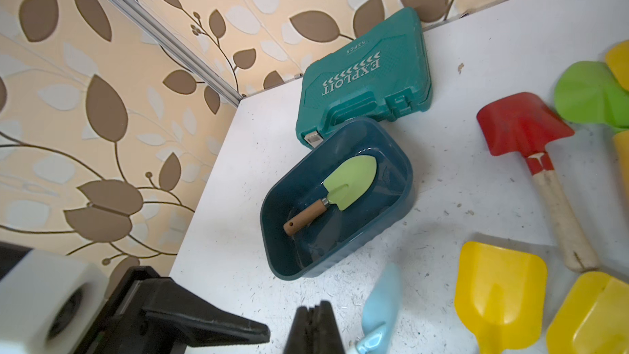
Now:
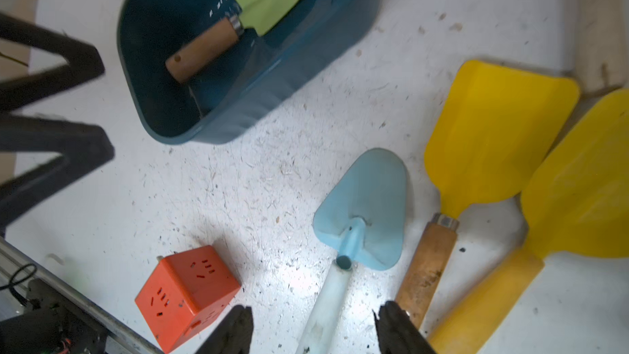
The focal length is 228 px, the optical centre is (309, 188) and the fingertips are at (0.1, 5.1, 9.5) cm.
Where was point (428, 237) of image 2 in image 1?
out of view
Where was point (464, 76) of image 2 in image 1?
[468, 252]
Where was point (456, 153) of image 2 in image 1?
[482, 305]
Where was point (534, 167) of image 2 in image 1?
[545, 322]
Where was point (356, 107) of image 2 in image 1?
[406, 259]
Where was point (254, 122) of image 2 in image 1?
[334, 264]
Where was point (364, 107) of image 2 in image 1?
[412, 260]
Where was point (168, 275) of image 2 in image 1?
out of view
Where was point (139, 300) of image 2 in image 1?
out of view
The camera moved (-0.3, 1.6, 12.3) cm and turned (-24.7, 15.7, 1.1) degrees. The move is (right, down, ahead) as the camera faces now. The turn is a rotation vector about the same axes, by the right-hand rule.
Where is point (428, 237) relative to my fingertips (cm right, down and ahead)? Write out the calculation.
Same point in image 1: out of view, so can't triangulate
Depth ≈ 16.6 cm
Right of the camera ≈ 8.7 cm
Down from the camera ≈ 3.3 cm
Offset = (right, down, depth) − fingertips = (8.7, 3.3, 16.6) − (0.1, 5.1, 9.5) = (8.6, -1.8, 7.1) cm
Between the fingers? no
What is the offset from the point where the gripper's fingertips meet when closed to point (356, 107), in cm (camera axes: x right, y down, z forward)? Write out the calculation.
Same point in image 1: (406, 259)
Lens distortion: small, but non-square pixels can throw off triangulation
Depth ≈ 20.6 cm
Right of the camera ≈ 4.3 cm
Down from the camera ≈ -6.8 cm
Offset = (right, down, depth) − fingertips = (4.3, -6.8, 20.6) − (0.1, 5.1, 9.5) = (4.2, -11.9, 11.1) cm
Between the fingers? no
